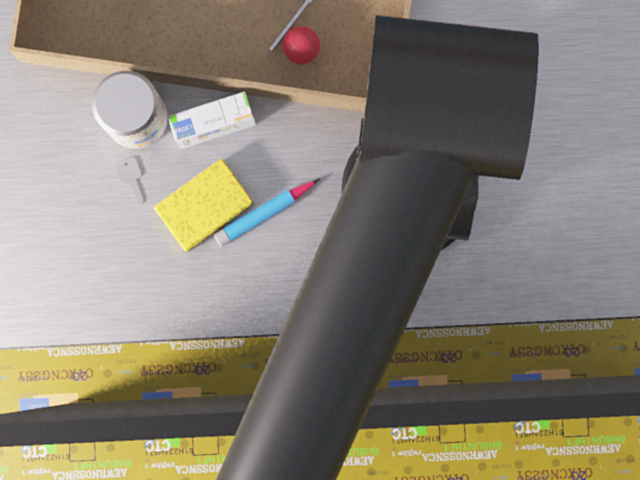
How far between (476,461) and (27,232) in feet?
2.818

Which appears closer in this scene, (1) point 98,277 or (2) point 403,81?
(2) point 403,81

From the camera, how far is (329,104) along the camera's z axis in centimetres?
206.3

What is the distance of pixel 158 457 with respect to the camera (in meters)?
2.684

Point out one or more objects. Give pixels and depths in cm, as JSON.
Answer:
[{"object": "ball", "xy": [301, 45], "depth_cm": 204.4}, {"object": "marker", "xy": [261, 213], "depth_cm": 206.0}]

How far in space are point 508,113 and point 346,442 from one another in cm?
27.8

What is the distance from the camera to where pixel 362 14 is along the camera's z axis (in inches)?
82.10

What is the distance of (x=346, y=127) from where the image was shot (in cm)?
208.1

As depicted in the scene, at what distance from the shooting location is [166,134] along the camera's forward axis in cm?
208.1

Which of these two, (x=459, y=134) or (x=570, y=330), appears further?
(x=570, y=330)

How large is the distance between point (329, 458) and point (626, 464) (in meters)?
1.295

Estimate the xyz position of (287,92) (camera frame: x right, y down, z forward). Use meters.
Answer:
(-0.033, -0.151, 2.017)

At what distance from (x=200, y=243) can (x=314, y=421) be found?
65.3 centimetres

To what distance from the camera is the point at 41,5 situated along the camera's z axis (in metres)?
2.087

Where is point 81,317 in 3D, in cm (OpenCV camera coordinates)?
(-25.1, 8.2, 206.9)

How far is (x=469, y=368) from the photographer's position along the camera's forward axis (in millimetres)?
2691

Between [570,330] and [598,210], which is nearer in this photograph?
[598,210]

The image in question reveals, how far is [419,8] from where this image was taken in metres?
2.089
